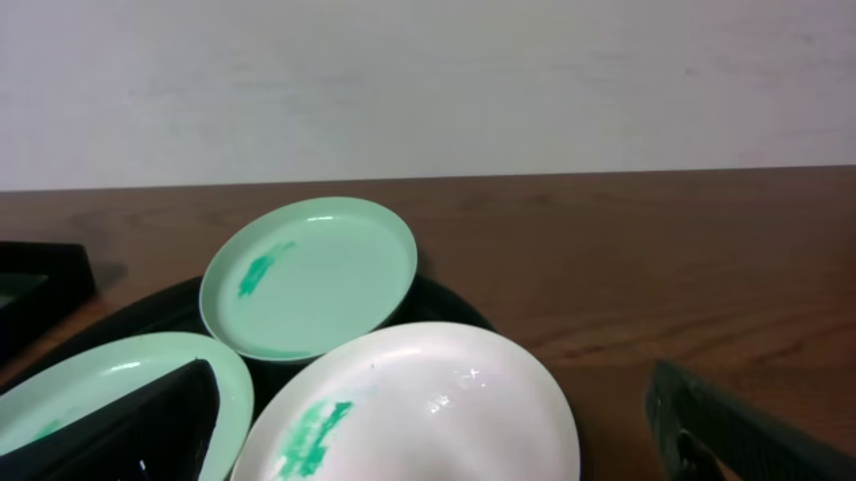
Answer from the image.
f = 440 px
**What distance along the pointing axis separates the jaws from the dirty plate near (425, 402)?
Options: 28.3 cm | 2.9 cm | 6.1 cm | 13.2 cm**
13.2 cm

